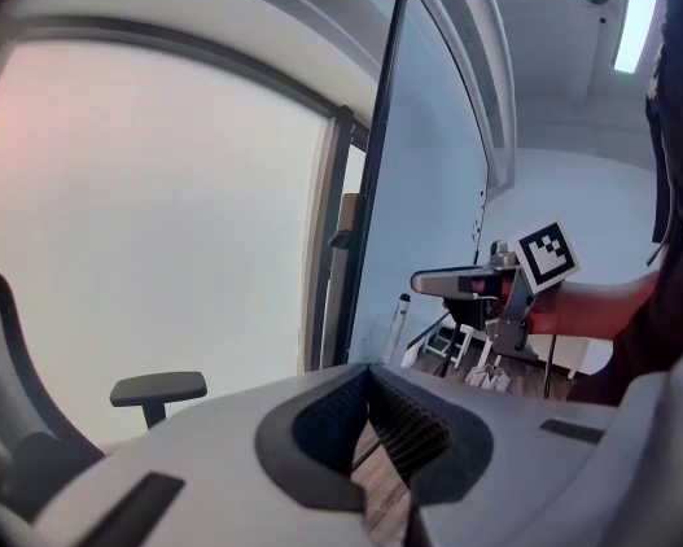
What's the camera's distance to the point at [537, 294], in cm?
14.3 cm
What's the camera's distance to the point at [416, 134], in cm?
29.3 cm
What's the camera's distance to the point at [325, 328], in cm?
27.3 cm
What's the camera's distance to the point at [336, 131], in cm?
90.6 cm
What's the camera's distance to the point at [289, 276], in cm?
103.8 cm
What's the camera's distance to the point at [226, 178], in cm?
70.0 cm
